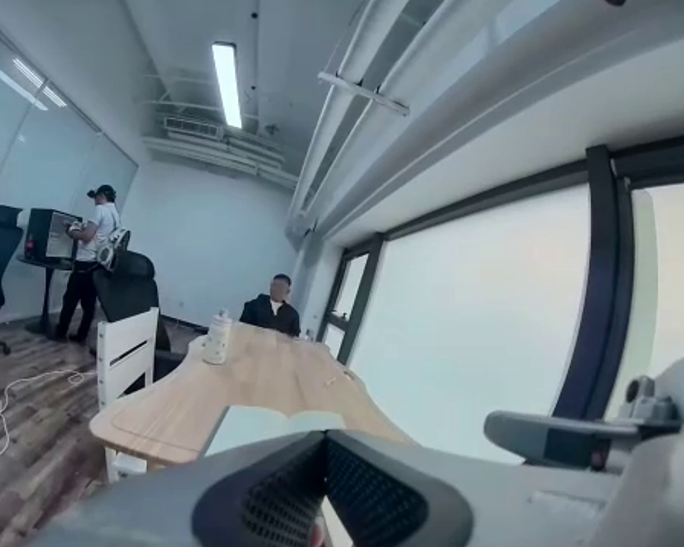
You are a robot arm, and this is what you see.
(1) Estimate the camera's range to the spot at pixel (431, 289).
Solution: 130.1cm.
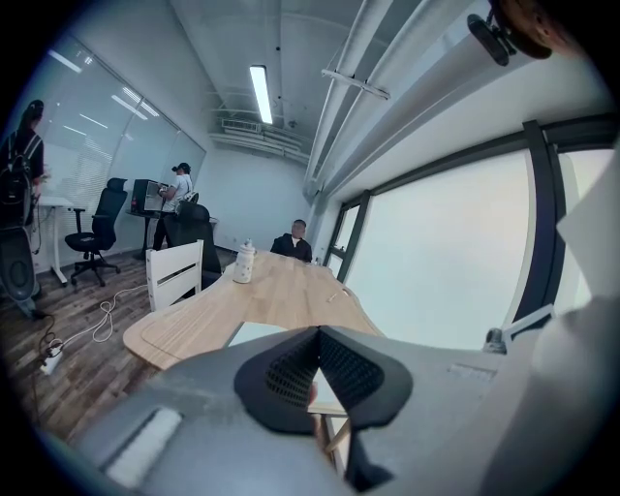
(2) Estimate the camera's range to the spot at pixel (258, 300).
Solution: 50.9cm.
